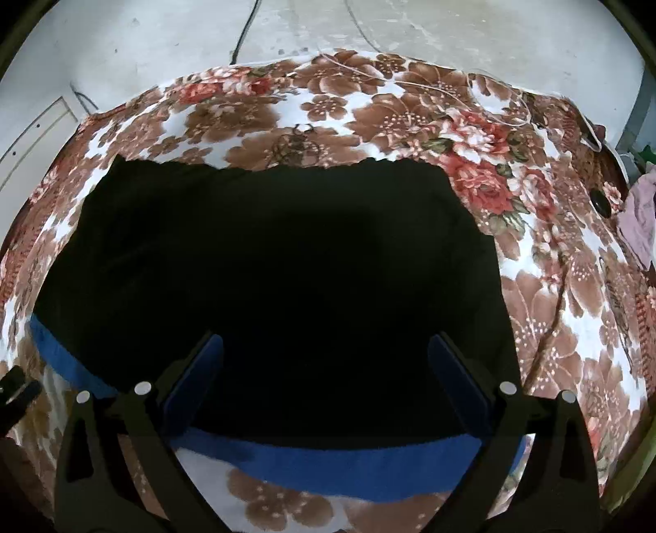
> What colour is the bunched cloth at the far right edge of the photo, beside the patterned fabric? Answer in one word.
Pink
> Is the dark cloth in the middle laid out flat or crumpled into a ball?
It is laid out flat.
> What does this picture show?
A black cloth with a blue edge lies spread on a flower-patterned fabric, with two dark gripper jaws reaching in from the bottom of the view.
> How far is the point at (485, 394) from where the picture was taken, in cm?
6.5
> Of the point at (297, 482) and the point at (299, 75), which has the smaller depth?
point at (297, 482)
